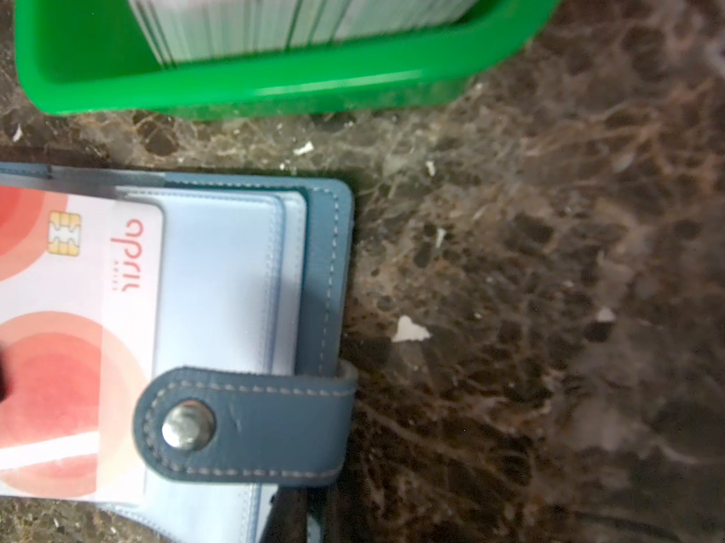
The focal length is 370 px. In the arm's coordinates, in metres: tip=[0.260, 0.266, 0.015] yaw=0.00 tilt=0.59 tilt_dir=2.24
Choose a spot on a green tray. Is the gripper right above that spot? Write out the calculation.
Green tray: at (88, 68)
Where the gripper would land: (321, 468)
Offset right in the image ≈ -0.038 m
Offset up in the image ≈ 0.090 m
Image right, in the arm's axes = (cos(yaw), sin(yaw)) = (cos(0.00), sin(0.00)) = (1.000, 0.000)
Image up, in the arm's axes = (-sin(yaw), cos(yaw)) = (0.000, 1.000)
Move = offset right × image right + offset up × image up = -0.038 × (1.000, 0.000) + 0.090 × (0.000, 1.000) = (-0.038, 0.090) m
Target = tip + move = (0.260, 0.266) + (-0.038, 0.090) = (0.222, 0.356) m
Length of the move = √((-0.038)² + 0.090²) = 0.098 m
Lined up (within 0.02 m)? 0.098 ≥ 0.02, so no
